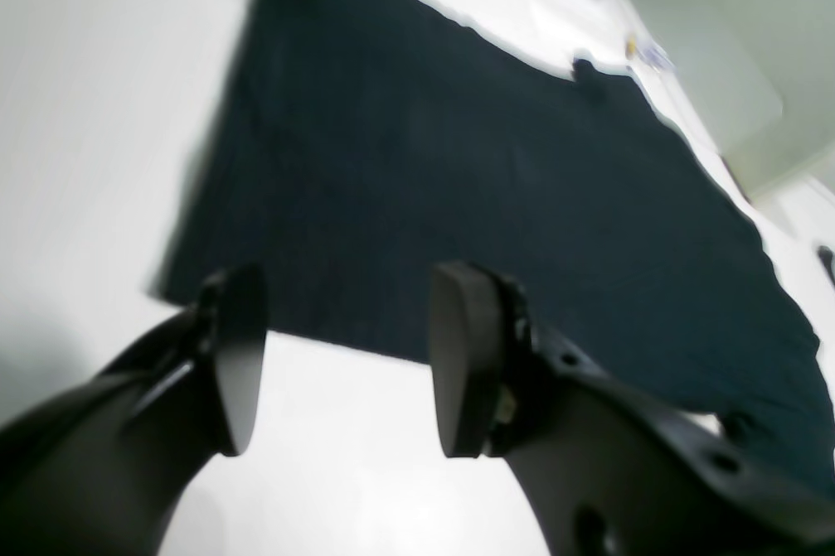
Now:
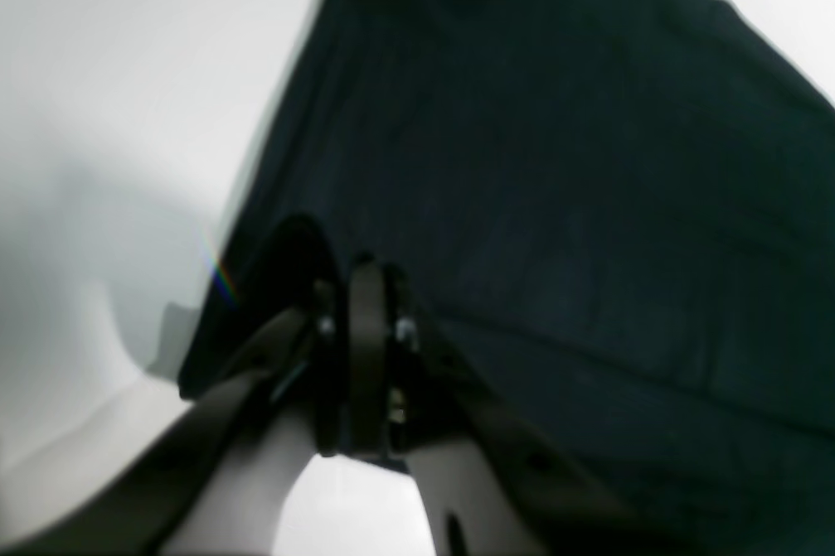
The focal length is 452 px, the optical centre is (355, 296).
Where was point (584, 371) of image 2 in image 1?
[420, 168]
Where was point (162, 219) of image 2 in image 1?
[115, 34]
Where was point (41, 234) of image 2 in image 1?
[24, 23]
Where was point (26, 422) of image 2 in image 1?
[0, 116]
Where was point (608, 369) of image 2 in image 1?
[437, 171]
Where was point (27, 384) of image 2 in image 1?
[4, 96]
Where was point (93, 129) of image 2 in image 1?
out of view
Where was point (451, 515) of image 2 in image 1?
on the gripper
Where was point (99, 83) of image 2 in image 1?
out of view
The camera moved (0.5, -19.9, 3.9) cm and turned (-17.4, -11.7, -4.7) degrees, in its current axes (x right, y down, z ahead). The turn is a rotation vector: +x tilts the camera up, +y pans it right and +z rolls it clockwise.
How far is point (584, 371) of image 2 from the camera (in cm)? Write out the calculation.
Same point in image 1: (420, 168)
Lens distortion: small
With the camera's turn undone = (420, 168) rotated by (17.4, 11.7, 4.7) degrees = (557, -2)
Disparity in y = -2 - 371 = -373 px
Pixels from centre = -2 - 296 = -298 px
Depth = (focal length · move down - pixels from centre · move ahead) / disparity = (452 · (-19.9) - (-298) · 3.9) / (-373) = (-8994.8 - (-1162.2)) / (-373) = -7832.6 / (-373) = 21.0 cm
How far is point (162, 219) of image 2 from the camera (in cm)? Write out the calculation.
Same point in image 1: (115, 34)
Lens distortion: small
With the camera's turn undone = (115, 34) rotated by (17.4, 11.7, 4.7) degrees = (208, -178)
Disparity in y = -178 - 219 = -397 px
Pixels from centre = -178 - 296 = -474 px
Depth = (focal length · move down - pixels from centre · move ahead) / disparity = (452 · (-19.9) - (-474) · 3.9) / (-397) = (-8994.8 - (-1848.6)) / (-397) = -7146.2 / (-397) = 18.0 cm
